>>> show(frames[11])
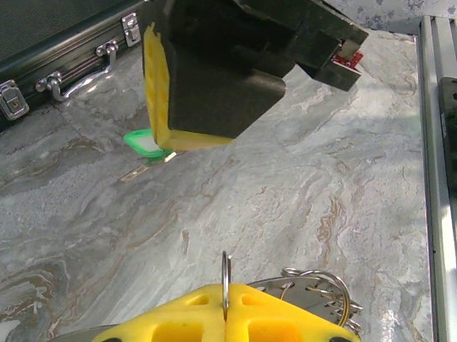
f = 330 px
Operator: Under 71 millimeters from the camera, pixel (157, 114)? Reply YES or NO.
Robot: NO.
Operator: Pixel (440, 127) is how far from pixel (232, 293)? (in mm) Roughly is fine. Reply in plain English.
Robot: Pixel (232, 293) and pixel (440, 127) sit about 399 millimeters from each other.
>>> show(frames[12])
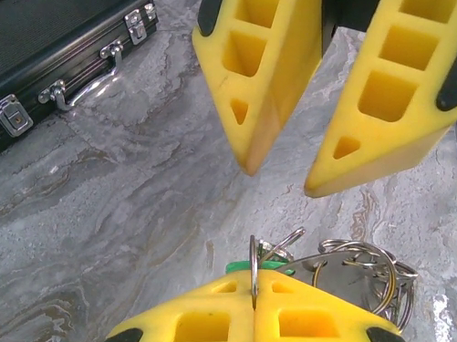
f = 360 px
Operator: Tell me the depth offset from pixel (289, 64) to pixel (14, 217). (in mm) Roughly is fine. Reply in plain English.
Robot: Relative to pixel (289, 64), pixel (14, 217) is further back by 236 millimeters.
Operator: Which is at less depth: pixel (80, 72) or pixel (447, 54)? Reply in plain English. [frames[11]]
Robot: In the comparison between pixel (80, 72) and pixel (447, 54), the closer to the camera is pixel (80, 72).
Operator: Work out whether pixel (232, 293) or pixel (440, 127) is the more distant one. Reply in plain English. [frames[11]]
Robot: From the camera's viewpoint, the farther of pixel (232, 293) and pixel (440, 127) is pixel (440, 127).
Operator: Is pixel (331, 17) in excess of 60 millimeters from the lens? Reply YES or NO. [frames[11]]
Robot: YES.
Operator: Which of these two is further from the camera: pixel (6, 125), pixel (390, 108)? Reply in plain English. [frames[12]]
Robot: Of the pair pixel (6, 125) and pixel (390, 108), the one farther out is pixel (6, 125).
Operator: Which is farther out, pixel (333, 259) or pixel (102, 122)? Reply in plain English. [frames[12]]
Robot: Between pixel (333, 259) and pixel (102, 122), the one lying at greater depth is pixel (102, 122).
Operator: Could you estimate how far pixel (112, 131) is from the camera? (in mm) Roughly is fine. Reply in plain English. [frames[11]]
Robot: Pixel (112, 131) is at a depth of 377 millimeters.
